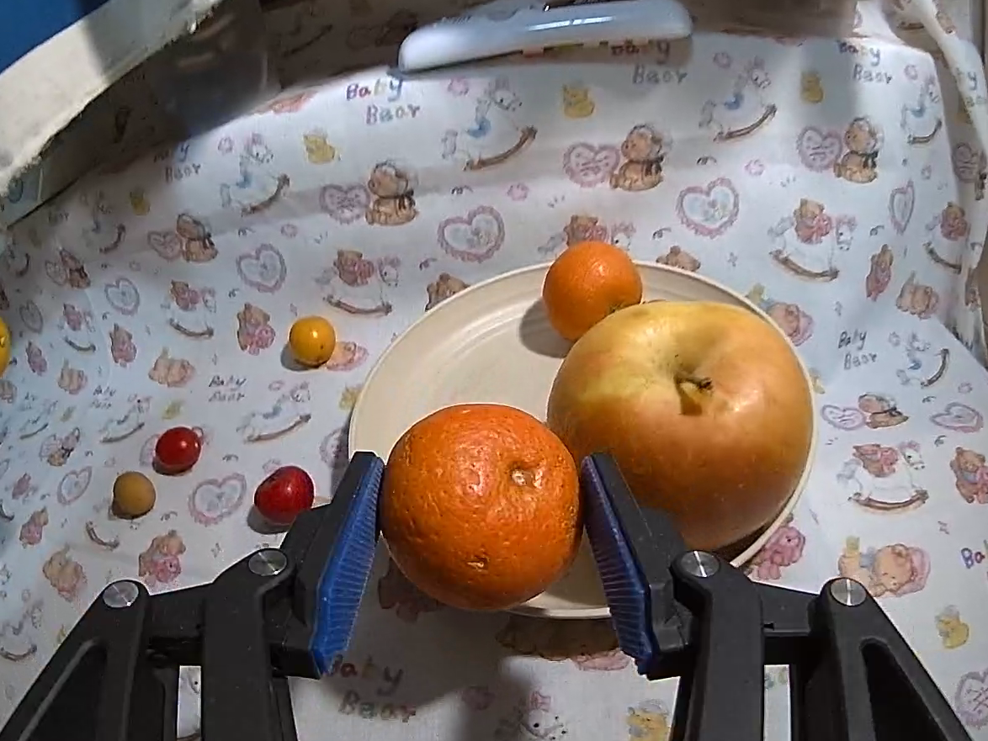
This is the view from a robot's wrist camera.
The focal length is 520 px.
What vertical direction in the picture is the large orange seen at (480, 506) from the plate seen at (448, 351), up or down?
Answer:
down
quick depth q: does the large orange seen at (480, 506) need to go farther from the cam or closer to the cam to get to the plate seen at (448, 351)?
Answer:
farther
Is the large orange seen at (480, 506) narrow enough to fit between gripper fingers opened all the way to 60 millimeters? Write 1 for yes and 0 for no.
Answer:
1
